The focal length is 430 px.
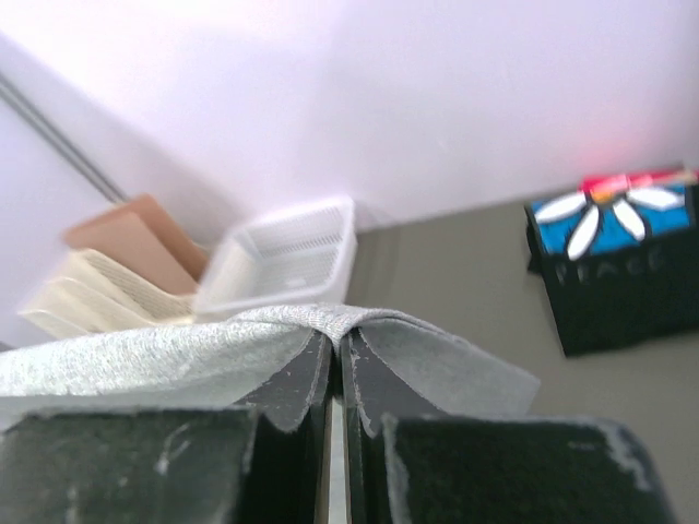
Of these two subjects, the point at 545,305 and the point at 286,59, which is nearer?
the point at 545,305

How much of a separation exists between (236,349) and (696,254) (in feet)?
1.952

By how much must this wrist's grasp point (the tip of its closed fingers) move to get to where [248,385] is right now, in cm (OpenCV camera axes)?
(-4.1, 3.4, 4.2)

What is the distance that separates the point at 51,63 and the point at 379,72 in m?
0.633

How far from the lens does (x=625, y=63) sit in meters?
0.629

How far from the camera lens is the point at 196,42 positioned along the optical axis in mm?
733

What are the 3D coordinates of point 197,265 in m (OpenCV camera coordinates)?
(-0.340, 0.000, 0.954)

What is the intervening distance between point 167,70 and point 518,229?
711 millimetres

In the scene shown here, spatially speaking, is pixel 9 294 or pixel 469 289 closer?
pixel 469 289

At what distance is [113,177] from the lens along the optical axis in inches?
39.64

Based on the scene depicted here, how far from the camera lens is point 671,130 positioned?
68.5 cm

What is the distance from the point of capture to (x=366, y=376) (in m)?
0.091

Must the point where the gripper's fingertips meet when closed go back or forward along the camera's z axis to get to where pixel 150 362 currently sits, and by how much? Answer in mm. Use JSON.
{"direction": "forward", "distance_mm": 48}

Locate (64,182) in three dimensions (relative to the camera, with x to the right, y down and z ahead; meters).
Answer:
(-0.637, -0.185, 0.948)

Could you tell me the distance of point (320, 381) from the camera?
89mm

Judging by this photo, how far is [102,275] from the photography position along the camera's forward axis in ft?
3.187

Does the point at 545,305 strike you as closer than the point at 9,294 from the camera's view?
Yes

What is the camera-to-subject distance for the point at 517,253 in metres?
0.754

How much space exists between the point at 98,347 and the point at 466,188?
75.9cm

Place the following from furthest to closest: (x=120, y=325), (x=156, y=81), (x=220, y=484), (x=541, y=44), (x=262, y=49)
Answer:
(x=120, y=325) > (x=156, y=81) > (x=262, y=49) > (x=541, y=44) > (x=220, y=484)

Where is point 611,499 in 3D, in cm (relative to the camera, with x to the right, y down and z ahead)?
(1.8, 1.6, 3.0)

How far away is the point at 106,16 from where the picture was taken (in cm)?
72.9

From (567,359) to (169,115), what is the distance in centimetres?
83.3

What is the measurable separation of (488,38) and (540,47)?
78 mm

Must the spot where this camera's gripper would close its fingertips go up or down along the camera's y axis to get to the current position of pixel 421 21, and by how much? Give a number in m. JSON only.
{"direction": "up", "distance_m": 0.391}

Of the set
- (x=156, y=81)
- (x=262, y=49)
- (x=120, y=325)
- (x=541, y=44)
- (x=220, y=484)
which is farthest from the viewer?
(x=120, y=325)

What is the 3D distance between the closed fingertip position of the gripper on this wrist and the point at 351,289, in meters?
0.727
